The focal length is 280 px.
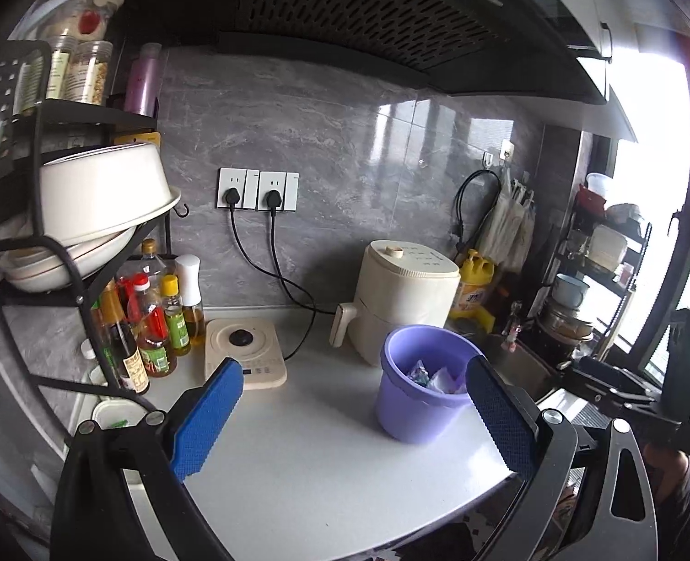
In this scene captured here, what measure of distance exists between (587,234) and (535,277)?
0.260 meters

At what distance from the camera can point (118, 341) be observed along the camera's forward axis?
0.360 metres

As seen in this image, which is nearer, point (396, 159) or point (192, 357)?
point (192, 357)

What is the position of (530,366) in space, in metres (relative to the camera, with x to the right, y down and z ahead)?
(0.600, 0.280, 0.738)

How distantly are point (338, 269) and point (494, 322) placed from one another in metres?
0.554

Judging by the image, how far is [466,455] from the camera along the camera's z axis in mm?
427

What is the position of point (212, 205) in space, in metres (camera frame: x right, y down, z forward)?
(-0.287, -0.162, 0.544)

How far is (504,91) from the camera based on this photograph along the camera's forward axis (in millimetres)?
420

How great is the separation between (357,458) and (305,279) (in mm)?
447

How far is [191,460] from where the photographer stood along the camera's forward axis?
66mm

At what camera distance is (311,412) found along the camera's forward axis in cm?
49.3

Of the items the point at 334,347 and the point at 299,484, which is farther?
the point at 334,347

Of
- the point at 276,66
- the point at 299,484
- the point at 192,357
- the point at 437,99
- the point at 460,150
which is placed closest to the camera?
the point at 299,484

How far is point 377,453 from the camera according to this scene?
16.77 inches

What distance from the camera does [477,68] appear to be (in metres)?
0.380

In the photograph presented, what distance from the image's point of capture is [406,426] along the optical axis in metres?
0.424

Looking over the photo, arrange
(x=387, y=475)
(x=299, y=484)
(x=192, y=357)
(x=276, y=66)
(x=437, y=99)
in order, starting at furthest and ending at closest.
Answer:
(x=437, y=99)
(x=192, y=357)
(x=276, y=66)
(x=387, y=475)
(x=299, y=484)

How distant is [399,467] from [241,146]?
2.249 feet

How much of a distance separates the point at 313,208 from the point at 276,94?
0.279 m

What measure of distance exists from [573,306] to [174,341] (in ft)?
3.763

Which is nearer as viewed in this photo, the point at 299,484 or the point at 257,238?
the point at 299,484

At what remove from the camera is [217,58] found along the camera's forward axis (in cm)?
39.5

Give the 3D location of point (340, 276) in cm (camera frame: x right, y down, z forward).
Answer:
(-1.3, -1.2, 74.4)
